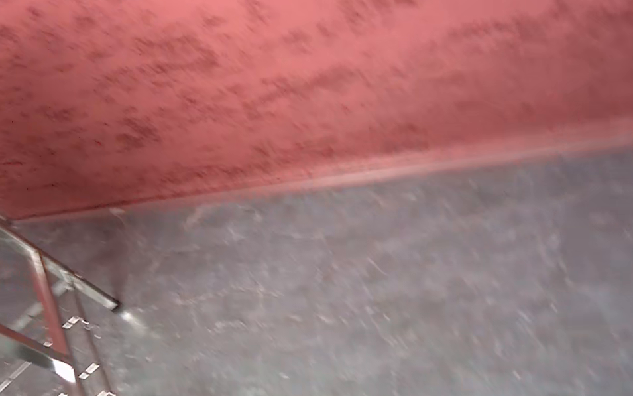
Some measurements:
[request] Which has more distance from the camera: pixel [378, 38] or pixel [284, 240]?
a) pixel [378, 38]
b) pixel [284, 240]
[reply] b
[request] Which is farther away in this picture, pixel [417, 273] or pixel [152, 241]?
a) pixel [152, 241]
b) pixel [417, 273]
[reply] a
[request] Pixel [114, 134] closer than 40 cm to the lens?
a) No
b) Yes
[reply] a
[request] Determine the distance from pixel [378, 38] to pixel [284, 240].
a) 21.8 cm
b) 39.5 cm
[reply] a
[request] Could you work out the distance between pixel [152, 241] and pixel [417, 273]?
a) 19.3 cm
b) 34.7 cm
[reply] b
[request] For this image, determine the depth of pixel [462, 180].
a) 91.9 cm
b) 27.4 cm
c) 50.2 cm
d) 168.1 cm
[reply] c
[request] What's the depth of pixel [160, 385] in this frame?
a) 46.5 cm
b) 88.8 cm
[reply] a
